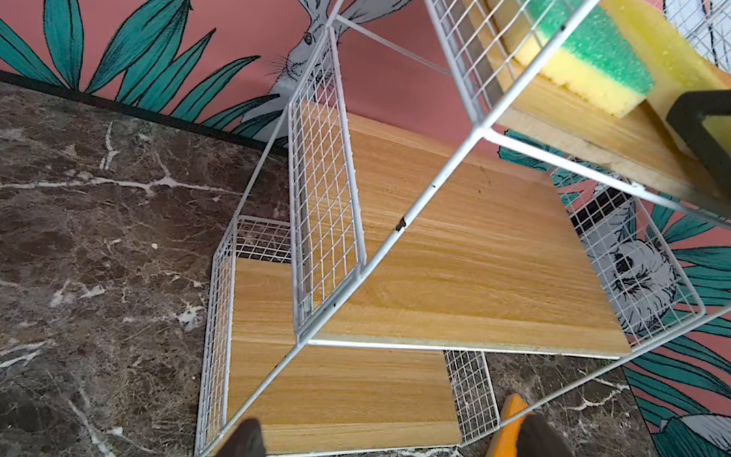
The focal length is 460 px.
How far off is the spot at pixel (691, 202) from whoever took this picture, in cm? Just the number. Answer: 21.4
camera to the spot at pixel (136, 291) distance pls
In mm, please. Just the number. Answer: 490
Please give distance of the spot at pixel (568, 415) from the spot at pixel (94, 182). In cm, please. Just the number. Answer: 68.6
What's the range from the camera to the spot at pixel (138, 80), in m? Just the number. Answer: 0.594
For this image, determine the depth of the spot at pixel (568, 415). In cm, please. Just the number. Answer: 68.3
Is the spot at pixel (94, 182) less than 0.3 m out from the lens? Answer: No
